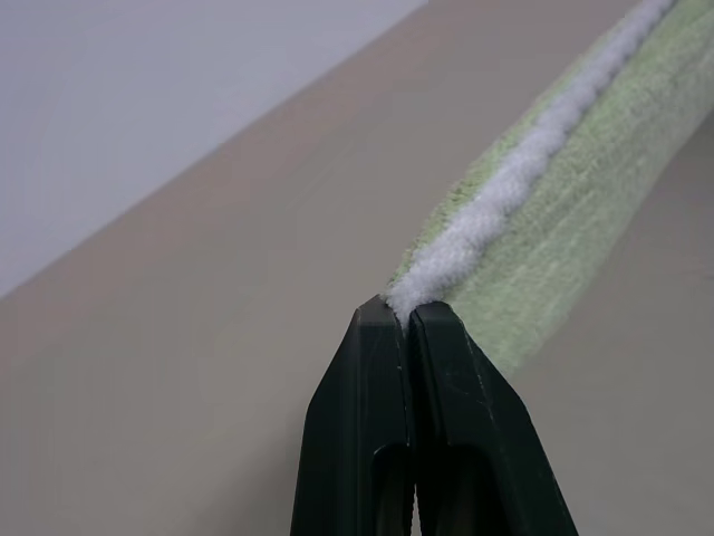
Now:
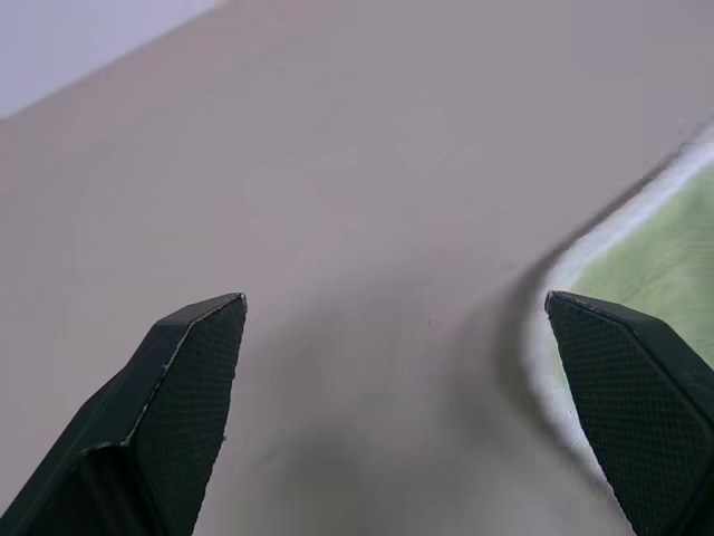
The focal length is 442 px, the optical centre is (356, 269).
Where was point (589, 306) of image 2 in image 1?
on the gripper
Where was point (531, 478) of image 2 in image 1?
out of view
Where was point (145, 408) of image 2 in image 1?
on the gripper
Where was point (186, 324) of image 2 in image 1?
on the gripper
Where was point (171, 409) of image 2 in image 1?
on the gripper
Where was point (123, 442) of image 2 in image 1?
on the gripper
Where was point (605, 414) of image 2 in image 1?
on the gripper
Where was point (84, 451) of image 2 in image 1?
on the gripper
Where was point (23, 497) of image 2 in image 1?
on the gripper
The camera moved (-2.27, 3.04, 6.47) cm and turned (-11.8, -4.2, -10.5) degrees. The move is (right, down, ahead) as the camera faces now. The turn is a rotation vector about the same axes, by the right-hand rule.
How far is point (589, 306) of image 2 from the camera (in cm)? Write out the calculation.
Match in image 1: it moves with the camera, so can't triangulate
Estimated depth ≈ 8.8 cm
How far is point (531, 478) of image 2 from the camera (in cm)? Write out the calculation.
Match in image 1: out of view, so can't triangulate
Estimated depth ≈ 12.0 cm
